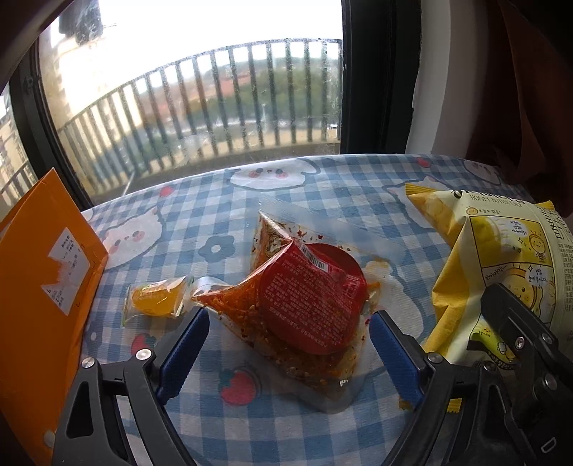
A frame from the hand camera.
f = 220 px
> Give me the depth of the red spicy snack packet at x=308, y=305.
The depth is 11.6cm.
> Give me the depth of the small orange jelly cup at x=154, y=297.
The depth is 12.5cm.
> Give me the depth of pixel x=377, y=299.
The depth is 13.7cm.
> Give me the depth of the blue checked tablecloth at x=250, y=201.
The depth is 21.1cm.
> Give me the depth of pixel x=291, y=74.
The depth is 33.1cm.
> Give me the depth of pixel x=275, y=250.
The depth is 13.5cm.
